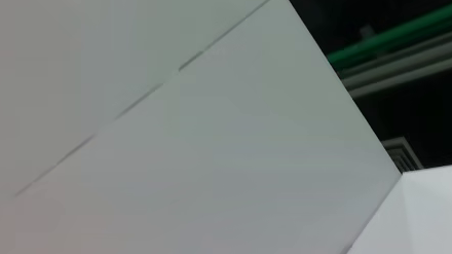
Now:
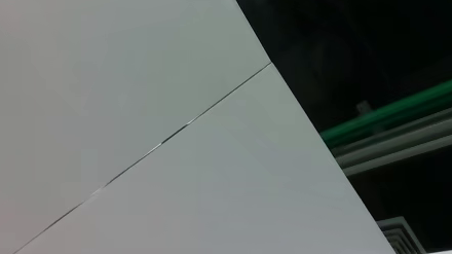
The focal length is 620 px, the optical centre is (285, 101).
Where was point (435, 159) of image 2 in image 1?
[436, 82]
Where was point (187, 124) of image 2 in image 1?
[202, 52]
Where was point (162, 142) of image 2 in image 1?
[179, 69]
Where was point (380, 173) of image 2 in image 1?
[383, 95]
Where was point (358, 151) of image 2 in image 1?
[360, 74]
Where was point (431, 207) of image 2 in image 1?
[432, 127]
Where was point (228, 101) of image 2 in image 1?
[239, 29]
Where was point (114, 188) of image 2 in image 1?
[137, 112]
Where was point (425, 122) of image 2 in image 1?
[428, 45]
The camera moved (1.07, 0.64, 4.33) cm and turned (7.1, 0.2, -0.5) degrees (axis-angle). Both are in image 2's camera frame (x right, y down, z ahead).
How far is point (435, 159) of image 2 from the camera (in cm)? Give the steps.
Same point in image 1: (436, 82)
Lens distortion: small
With the camera's turn undone = (436, 82) rotated by (-7.1, -0.2, 0.5) degrees = (434, 160)
Disparity in x = 434 - 435 = -1 px, too small to triangulate
Depth by eye: about 235.6 cm
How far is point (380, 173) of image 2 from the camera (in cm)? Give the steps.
Same point in image 1: (383, 95)
Lens distortion: small
With the camera's turn undone = (383, 95) rotated by (-7.1, -0.2, 0.5) degrees = (381, 173)
Disparity in x = 381 - 380 = 1 px, too small to triangulate
Depth by eye: about 252.8 cm
